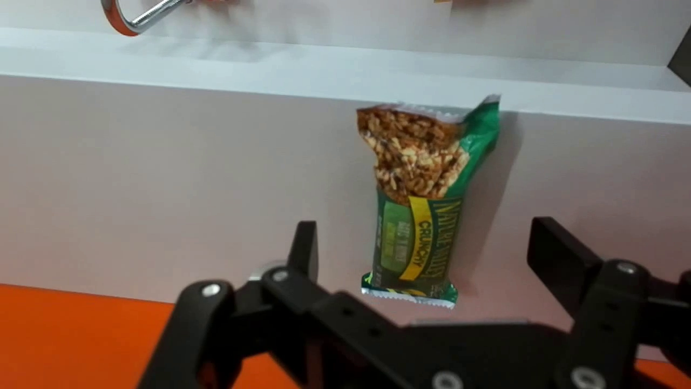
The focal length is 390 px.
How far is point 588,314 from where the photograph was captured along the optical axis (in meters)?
0.087

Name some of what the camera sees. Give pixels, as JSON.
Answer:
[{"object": "granola bar", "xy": [418, 205]}]

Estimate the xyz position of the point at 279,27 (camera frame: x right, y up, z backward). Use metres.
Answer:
(-0.117, 0.274, -0.664)

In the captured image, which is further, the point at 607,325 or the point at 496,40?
the point at 496,40

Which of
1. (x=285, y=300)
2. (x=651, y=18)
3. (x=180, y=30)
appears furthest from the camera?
(x=180, y=30)

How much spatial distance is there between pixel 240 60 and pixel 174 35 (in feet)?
0.515

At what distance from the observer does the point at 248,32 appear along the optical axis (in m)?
0.675

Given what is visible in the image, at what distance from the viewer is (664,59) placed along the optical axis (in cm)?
63.1

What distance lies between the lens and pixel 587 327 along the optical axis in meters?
0.082

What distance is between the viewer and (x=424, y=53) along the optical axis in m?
0.665

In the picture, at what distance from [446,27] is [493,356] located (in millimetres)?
640

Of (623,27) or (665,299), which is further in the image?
(623,27)

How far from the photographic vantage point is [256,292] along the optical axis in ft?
0.373

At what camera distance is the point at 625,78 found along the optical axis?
0.610 m

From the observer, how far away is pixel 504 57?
65.7 cm

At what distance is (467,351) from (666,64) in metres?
0.772

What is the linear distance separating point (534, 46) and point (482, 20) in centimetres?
9.7

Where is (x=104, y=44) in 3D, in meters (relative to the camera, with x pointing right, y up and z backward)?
(-0.415, 0.247, -0.669)
